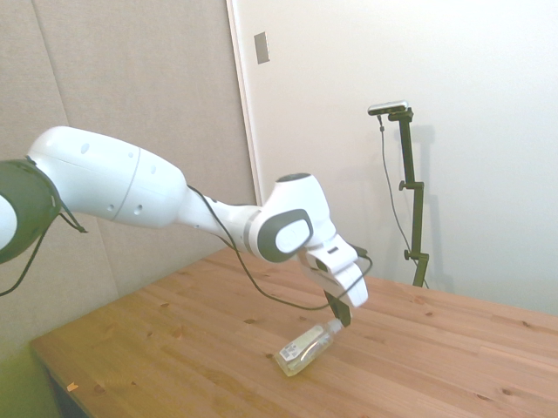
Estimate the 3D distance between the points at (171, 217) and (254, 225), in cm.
14.8
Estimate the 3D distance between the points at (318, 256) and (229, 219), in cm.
18.0
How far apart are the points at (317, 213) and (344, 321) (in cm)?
26.2
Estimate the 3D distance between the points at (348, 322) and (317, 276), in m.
0.12
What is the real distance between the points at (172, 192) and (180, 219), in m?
0.11
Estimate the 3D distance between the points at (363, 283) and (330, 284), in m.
0.07
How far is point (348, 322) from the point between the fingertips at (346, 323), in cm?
1.2
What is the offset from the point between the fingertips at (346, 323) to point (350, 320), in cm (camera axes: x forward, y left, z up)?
-1.0, -0.6, 0.9
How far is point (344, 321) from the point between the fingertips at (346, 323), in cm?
2.1
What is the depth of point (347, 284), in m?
0.61
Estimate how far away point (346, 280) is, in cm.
60.8
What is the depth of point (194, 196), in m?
0.60
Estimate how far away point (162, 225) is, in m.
0.49
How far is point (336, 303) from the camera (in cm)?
70.7
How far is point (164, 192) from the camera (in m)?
0.46
